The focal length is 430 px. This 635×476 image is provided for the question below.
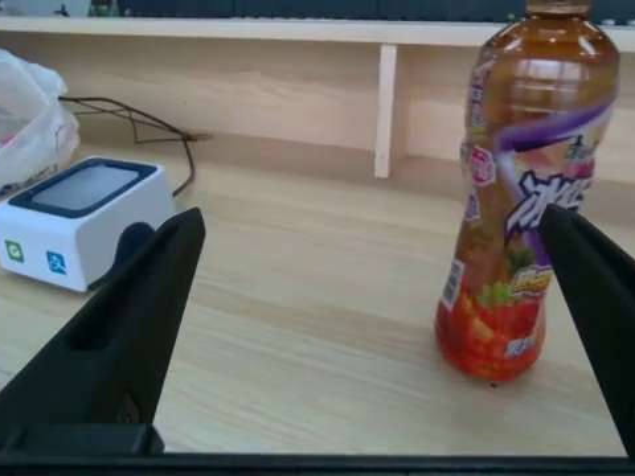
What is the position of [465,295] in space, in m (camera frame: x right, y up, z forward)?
(0.081, -0.032, 0.236)

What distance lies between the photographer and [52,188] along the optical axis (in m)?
0.39

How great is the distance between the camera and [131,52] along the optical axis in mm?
770

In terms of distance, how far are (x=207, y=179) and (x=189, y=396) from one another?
36.1 cm

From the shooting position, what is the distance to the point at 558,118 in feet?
0.56

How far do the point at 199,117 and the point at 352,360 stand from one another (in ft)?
2.02

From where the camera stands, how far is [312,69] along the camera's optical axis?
64.9cm

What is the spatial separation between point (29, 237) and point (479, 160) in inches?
12.96

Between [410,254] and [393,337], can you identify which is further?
[410,254]

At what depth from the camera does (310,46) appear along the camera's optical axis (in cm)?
63.4

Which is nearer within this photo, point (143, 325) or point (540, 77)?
point (143, 325)

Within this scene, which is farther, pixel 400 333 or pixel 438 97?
pixel 438 97

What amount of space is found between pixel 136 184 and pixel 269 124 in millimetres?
377

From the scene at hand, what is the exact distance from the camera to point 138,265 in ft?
0.32

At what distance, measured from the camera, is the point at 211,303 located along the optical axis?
34.1cm

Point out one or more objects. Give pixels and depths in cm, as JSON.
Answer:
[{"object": "white scanner box", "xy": [80, 217], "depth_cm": 33.6}]

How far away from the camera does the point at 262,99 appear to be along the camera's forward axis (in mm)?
708

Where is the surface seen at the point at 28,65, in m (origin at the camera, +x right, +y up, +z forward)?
(-0.396, 0.237, 0.619)
